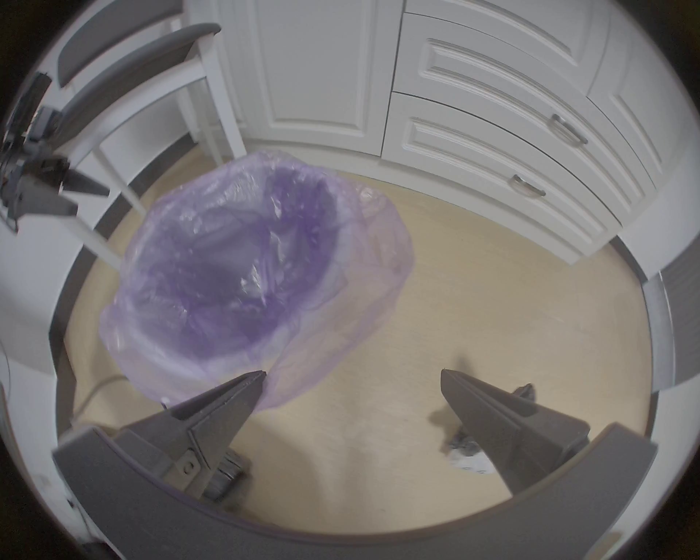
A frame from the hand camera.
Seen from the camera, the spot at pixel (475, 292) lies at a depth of 0.39 metres.
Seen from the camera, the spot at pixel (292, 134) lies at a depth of 0.47 metres.
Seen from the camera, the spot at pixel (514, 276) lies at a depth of 0.41 metres.
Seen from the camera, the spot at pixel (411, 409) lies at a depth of 0.29 metres.
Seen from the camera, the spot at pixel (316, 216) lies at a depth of 0.18 metres.
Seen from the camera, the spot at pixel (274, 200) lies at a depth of 0.19 metres.
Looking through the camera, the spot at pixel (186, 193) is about 0.16 metres away.
